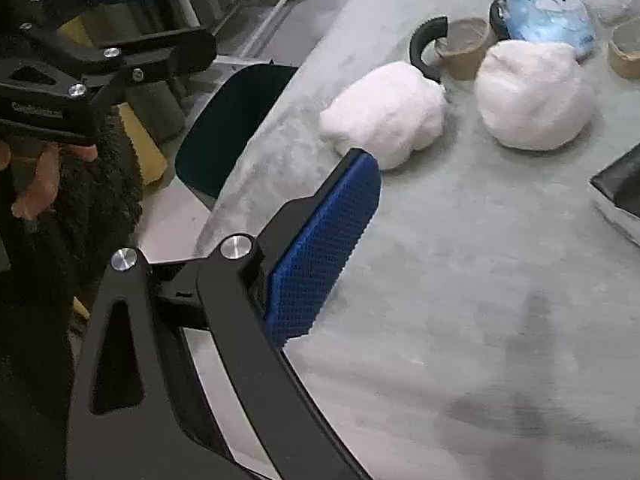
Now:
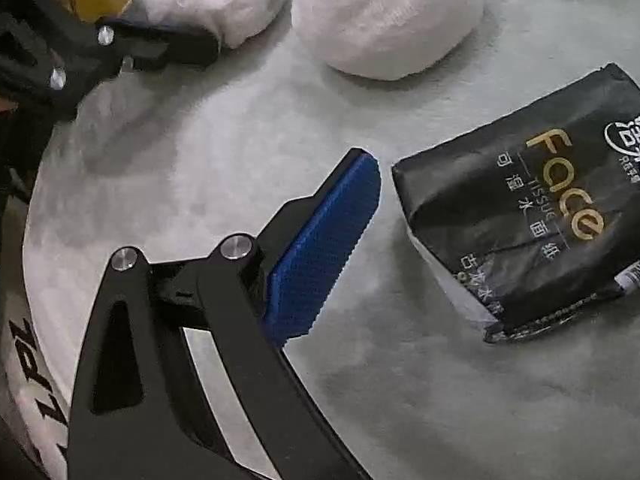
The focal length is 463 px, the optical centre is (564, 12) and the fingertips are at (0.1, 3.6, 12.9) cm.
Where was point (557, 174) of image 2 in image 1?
out of view
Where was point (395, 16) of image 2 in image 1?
[562, 108]
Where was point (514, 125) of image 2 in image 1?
out of view
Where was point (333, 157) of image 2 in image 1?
[535, 198]
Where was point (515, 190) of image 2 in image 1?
out of view
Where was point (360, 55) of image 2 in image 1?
[544, 133]
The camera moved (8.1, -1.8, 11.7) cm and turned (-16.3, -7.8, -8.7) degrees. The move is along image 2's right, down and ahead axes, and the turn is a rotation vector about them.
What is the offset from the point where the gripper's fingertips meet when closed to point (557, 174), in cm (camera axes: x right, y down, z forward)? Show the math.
Match in image 1: out of view, so can't triangulate
Depth ≈ 11.3 cm
Right of the camera = (x − centre x) × depth ÷ focal length = (557 − 564) × 11.3 ÷ 463 = -0.2 cm
Down from the camera = (y − centre y) × depth ÷ focal length = (174 − 12) × 11.3 ÷ 463 = 4.0 cm
Offset = (right, down, depth) − fingertips = (-0.2, 4.0, 11.3) − (0.1, 3.6, 12.9) = (-0.3, 0.4, -1.6) cm
Would the fingertips close on that exact spot? yes
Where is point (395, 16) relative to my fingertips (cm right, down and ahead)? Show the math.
Match in image 1: (562, 108)
Lens distortion: small
Corrected for the turn = (562, 108) rotated by (16.3, 7.8, 8.7) degrees = (621, -21)
Parallax in x = 621 − 395 = 226 px
Pixels from centre = 621 − 564 = 57 px
Depth = (focal length × move right − pixels from centre × move ahead) ÷ parallax = (463 × 8.1 − 57 × 11.7) ÷ 226 = (3750.3 − 666.9) ÷ 226 = 3083.4 ÷ 226 = 13.6 cm
Right of the camera ≈ -5.2 cm
Down from the camera ≈ 0.1 cm
Offset = (right, down, depth) − fingertips = (-5.2, 0.1, 13.6) − (0.1, 3.6, 12.9) = (-5.3, -3.5, 0.7) cm
Would the fingertips close on that exact spot? no
